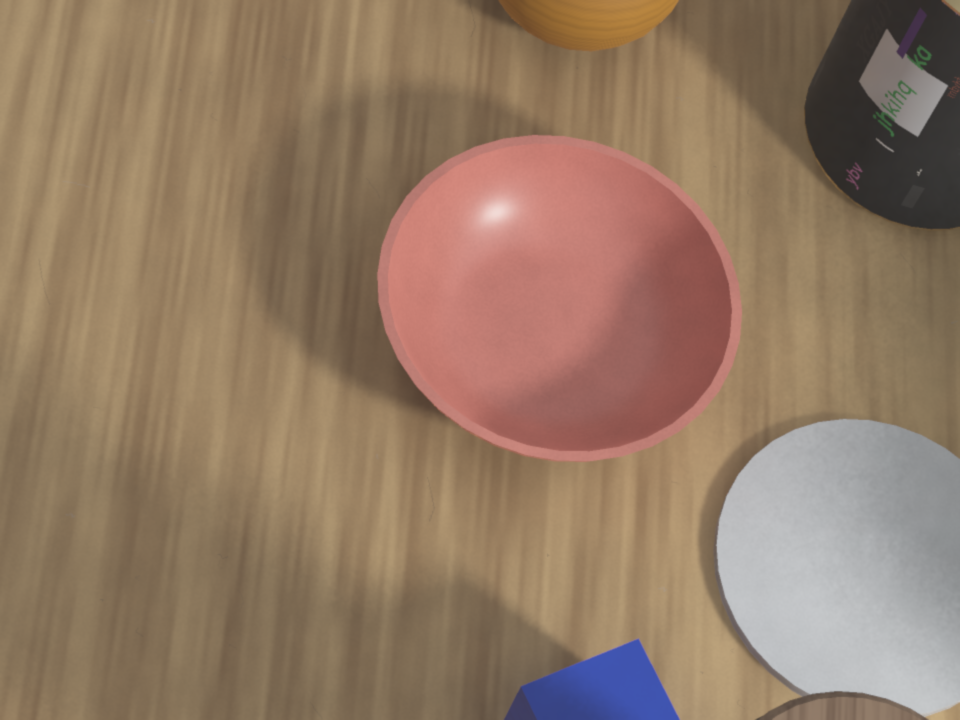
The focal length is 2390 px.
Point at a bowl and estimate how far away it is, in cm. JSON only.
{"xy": [559, 298], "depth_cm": 71.4}
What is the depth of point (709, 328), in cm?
70.0
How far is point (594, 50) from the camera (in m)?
0.745
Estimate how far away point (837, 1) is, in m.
0.787
